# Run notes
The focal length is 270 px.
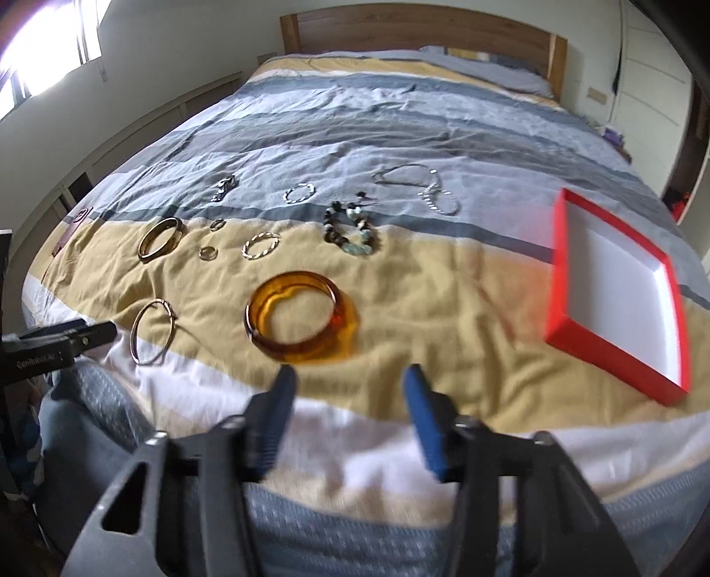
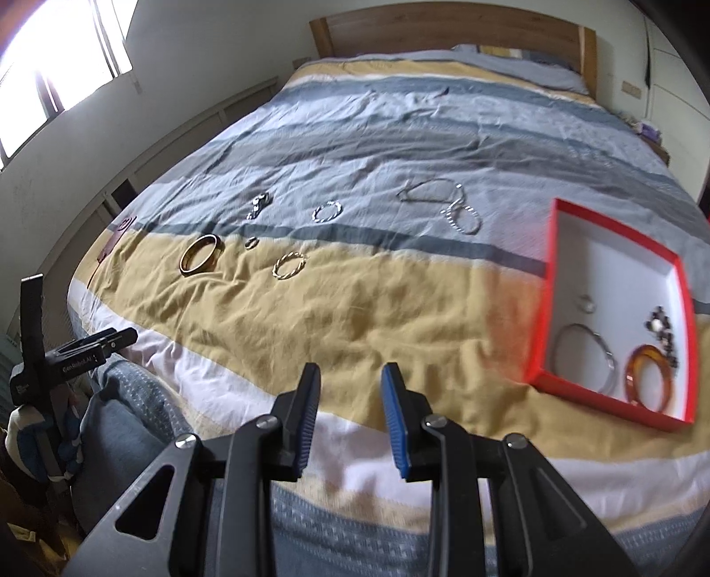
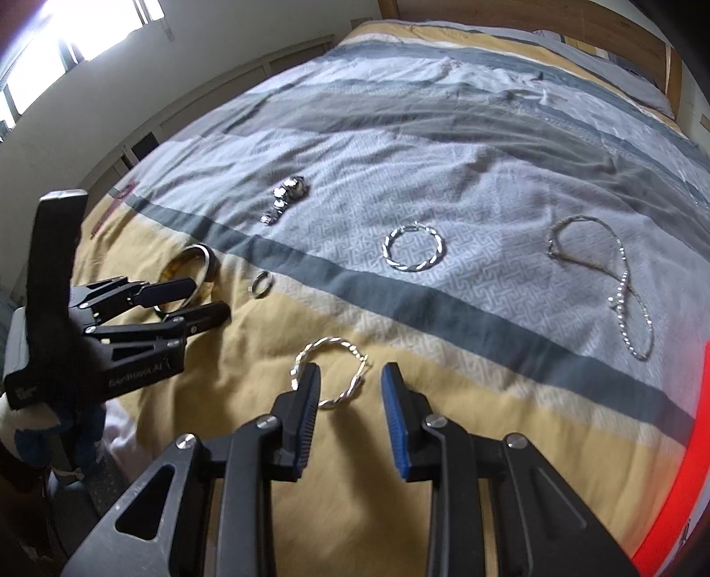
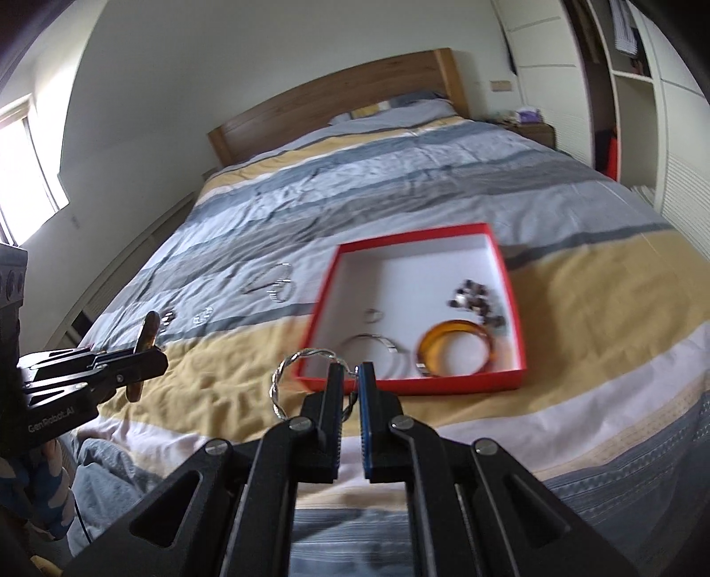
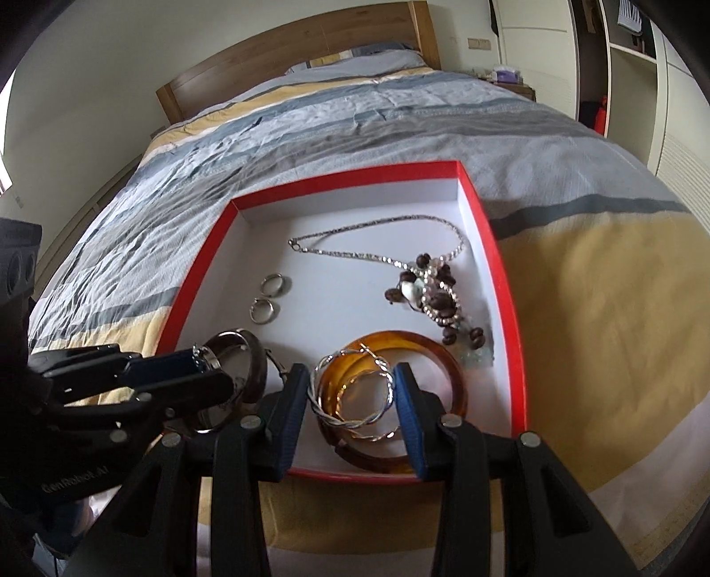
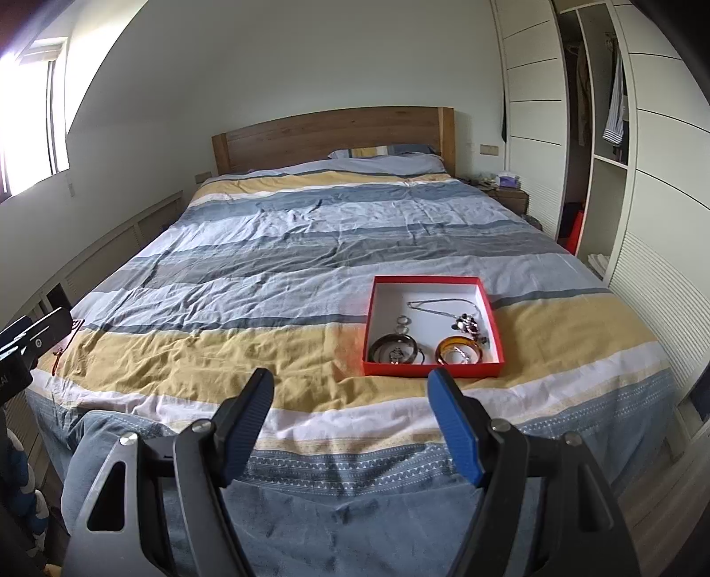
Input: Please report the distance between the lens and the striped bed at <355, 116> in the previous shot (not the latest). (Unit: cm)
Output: Around 47.4 centimeters.
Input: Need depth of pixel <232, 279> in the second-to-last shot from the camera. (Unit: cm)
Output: Around 21.7 centimeters.
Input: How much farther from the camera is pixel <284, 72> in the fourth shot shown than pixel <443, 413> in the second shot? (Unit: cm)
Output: 118.6 centimeters.
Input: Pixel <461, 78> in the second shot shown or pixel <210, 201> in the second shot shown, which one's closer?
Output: Pixel <210, 201> in the second shot shown.
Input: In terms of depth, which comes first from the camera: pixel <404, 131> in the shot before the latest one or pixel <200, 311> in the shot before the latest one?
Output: Pixel <200, 311> in the shot before the latest one.
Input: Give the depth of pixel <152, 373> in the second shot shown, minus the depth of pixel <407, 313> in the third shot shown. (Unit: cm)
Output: 10.3 centimeters.
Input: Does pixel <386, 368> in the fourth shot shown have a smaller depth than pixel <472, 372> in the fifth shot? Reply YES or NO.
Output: NO.
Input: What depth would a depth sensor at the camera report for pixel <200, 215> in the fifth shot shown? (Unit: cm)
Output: Around 33.0 centimeters.
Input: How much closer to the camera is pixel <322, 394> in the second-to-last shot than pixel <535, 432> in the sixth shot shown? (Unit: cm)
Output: 11.0 centimeters.
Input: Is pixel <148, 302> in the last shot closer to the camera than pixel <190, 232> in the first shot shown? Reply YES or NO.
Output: NO.
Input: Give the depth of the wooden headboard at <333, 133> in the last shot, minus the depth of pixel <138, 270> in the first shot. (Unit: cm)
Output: 146.6 centimeters.
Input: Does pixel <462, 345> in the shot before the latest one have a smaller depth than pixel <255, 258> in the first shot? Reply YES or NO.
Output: YES.
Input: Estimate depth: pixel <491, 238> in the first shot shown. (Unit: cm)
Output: Around 24.6 centimeters.
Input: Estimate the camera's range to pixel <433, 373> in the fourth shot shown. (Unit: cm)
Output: Around 23.3 centimeters.
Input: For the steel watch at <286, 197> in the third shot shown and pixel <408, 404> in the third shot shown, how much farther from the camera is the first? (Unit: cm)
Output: Around 14.1 centimeters.
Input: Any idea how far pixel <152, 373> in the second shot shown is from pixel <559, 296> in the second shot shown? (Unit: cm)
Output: Around 44.2 centimeters.
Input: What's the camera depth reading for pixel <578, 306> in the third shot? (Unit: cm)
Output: Around 12.3 centimeters.
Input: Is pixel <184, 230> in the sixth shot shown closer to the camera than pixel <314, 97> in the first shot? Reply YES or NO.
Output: NO.
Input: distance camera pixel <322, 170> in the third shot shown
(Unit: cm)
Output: Around 24.0 centimeters.
